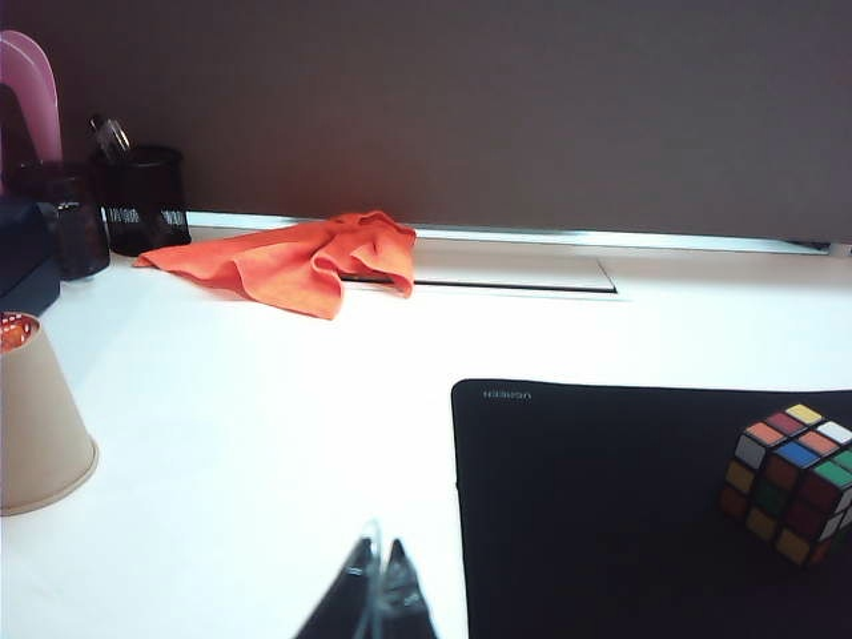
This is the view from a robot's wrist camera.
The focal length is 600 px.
how far do the fingers have to go forward to get to the cube at (788,473)
A: 17.7cm
B: 37.6cm
A
The cube at (788,473) is on the left or the right of the end effector?
A: right
B: left
A
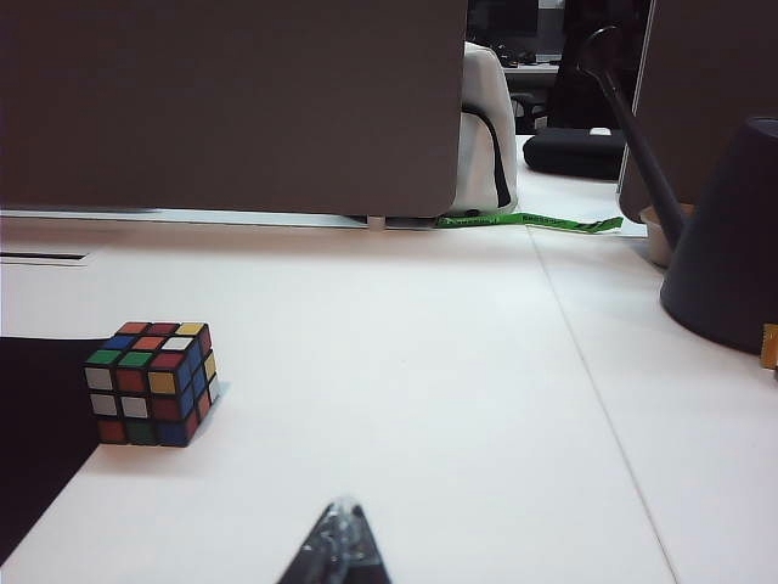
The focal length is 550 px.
how far do the fingers have to go forward to get to the cube at (152,383)
A: 12.4cm
B: 19.0cm
C: 29.2cm
D: 44.8cm
B
The cube at (152,383) is on the left or the right of the end effector?
A: left
B: right
A
